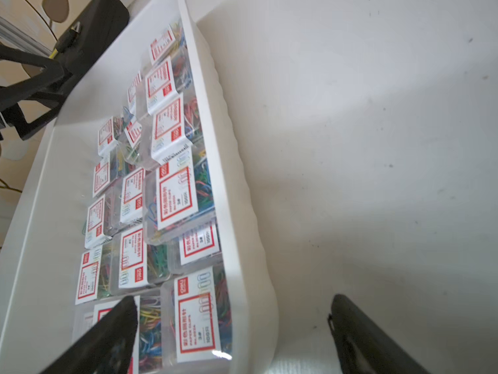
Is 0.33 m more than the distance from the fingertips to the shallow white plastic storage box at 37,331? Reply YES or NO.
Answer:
YES
